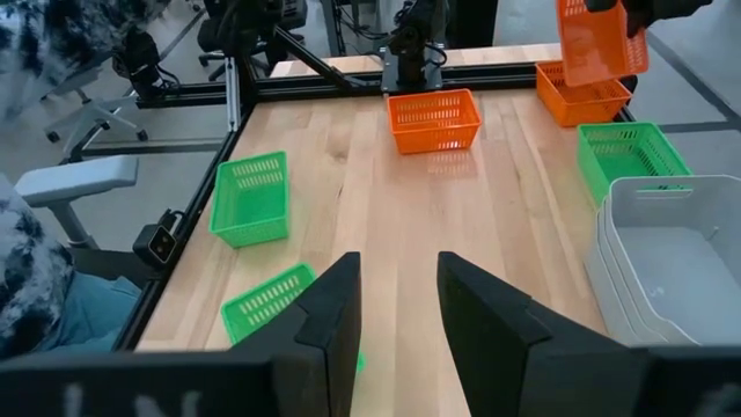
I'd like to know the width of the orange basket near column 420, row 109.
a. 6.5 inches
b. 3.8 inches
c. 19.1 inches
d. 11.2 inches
a.

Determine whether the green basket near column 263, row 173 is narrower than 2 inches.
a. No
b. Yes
a.

